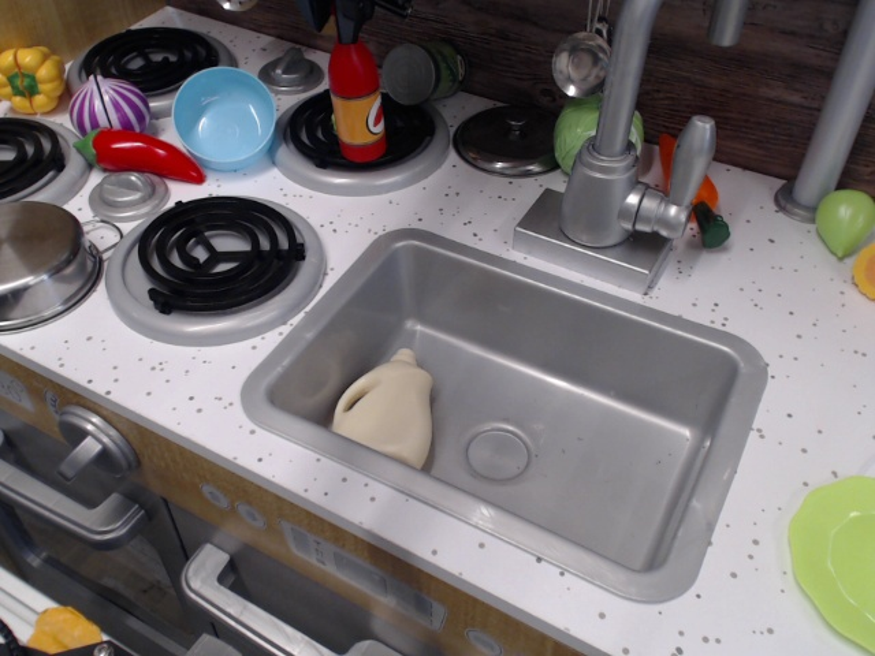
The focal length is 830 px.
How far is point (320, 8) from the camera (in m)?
0.514
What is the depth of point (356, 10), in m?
0.476
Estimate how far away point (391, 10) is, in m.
0.476
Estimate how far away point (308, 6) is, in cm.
49.8
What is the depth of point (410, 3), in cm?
47.2
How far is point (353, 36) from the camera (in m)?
0.505
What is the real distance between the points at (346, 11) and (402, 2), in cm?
3.6
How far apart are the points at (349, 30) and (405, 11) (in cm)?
4.7
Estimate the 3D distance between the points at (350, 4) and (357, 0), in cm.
0.6
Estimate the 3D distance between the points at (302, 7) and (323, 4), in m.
0.017
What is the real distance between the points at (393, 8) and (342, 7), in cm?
3.0
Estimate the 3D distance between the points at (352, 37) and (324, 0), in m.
0.031
